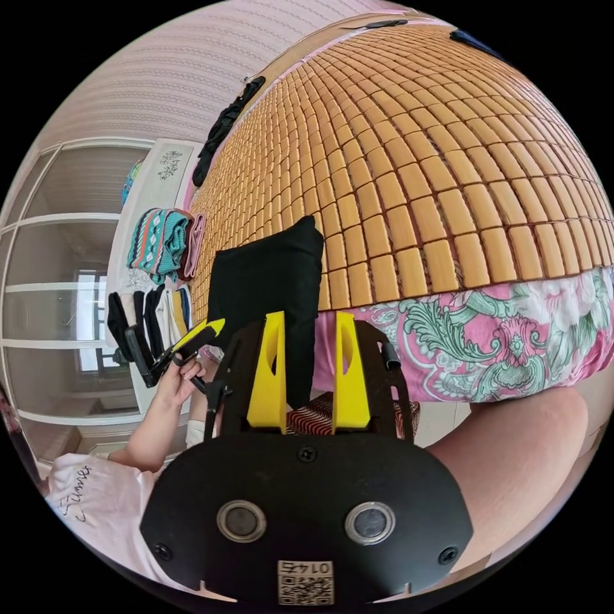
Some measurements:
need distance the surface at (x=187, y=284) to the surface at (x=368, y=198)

Best guess: 90.8 centimetres.

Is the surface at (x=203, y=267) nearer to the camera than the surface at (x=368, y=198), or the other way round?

The surface at (x=368, y=198) is the nearer one.

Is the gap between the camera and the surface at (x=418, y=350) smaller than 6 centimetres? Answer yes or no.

No.

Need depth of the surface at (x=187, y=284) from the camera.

78.4 centimetres from the camera.

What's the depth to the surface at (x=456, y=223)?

I'd estimate 10.4 centimetres.

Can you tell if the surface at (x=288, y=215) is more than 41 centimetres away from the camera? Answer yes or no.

No.

